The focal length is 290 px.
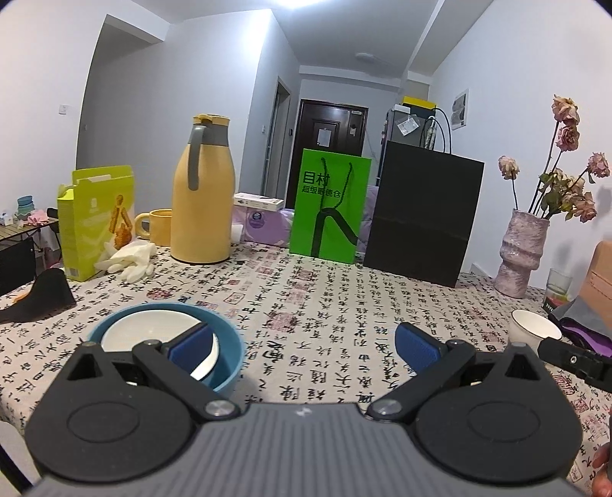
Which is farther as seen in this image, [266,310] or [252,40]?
[252,40]

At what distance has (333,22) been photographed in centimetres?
260.9

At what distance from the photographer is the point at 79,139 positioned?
3.06 metres

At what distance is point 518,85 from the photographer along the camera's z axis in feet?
3.69

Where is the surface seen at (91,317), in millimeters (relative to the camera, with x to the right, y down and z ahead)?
(-323, 96, 337)

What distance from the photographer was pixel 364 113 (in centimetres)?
468.6

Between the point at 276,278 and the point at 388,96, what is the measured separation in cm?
512.4

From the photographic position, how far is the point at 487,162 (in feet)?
5.33

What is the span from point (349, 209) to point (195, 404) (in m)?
0.70

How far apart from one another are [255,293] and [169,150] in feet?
10.39

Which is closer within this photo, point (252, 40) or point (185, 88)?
point (252, 40)

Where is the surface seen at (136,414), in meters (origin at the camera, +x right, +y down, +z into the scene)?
(-0.040, 0.038, 0.052)

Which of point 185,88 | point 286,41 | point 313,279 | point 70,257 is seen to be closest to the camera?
point 70,257

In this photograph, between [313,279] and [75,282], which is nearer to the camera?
[75,282]

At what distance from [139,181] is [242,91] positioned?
171.2 cm

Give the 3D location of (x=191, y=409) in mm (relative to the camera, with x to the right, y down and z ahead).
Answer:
(-29, 40, 61)

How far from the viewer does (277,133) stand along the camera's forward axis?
428.6 centimetres

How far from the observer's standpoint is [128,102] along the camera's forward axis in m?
2.85

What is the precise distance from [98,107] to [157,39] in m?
1.29

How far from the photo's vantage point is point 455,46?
213.6 cm

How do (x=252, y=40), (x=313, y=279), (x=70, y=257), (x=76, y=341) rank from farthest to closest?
(x=252, y=40) > (x=313, y=279) > (x=70, y=257) > (x=76, y=341)

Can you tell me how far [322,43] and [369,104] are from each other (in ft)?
5.29

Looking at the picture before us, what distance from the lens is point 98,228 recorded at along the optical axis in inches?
17.99
